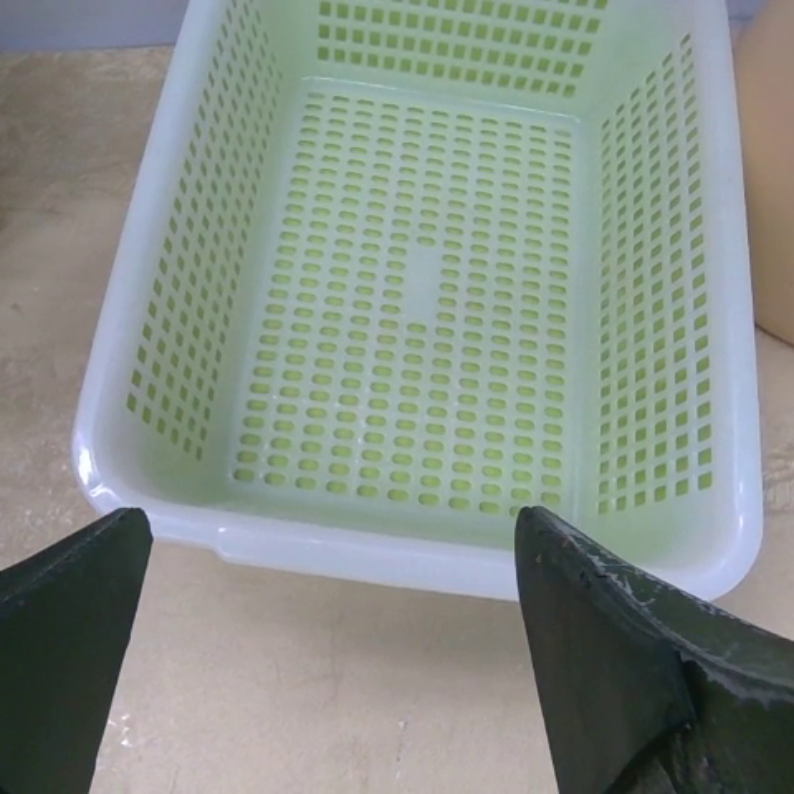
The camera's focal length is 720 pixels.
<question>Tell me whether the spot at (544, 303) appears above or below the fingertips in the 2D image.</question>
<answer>above</answer>
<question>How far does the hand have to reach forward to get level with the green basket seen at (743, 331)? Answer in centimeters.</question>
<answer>14</answer>
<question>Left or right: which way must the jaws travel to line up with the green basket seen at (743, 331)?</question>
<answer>right</answer>
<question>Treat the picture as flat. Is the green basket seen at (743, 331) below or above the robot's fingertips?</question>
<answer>above</answer>
